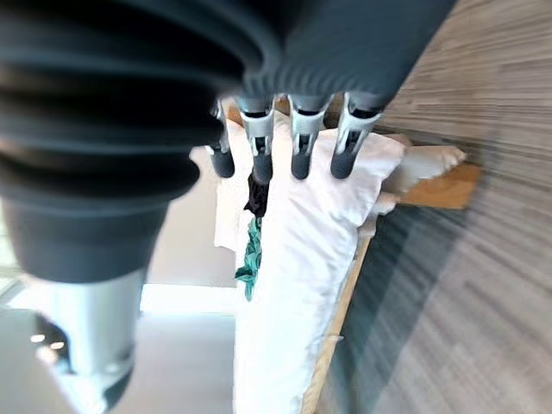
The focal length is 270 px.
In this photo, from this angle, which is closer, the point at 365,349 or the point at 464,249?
the point at 464,249

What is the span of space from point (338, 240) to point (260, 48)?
71.8 centimetres

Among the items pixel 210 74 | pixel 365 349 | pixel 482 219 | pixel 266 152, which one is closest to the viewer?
pixel 210 74

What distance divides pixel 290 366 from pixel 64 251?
1.017 m

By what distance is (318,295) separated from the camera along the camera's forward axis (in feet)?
2.724

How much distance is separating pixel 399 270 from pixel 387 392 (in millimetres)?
484

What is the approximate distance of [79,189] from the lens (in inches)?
2.46

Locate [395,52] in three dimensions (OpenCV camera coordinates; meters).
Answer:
(0.036, -0.046, 0.075)

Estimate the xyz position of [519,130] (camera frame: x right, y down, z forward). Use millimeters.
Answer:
(643, -223, 678)

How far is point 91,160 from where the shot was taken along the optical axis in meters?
0.062

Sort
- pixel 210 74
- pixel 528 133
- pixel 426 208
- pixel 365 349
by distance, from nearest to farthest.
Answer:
pixel 210 74 → pixel 528 133 → pixel 426 208 → pixel 365 349

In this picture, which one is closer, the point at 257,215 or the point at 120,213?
the point at 120,213

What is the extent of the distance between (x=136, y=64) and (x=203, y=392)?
2290mm

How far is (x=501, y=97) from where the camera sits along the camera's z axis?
0.732 metres

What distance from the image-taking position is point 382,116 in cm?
126.3

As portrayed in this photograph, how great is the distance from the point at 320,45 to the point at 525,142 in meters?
0.872

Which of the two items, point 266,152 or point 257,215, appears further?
point 257,215

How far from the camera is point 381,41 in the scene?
0.236 feet

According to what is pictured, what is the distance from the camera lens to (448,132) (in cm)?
89.9

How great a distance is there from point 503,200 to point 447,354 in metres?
0.477

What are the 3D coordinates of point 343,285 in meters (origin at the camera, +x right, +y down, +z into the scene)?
(0.254, 0.205, 0.856)

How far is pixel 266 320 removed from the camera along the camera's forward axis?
2.894 ft

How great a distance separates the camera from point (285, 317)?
86.6cm
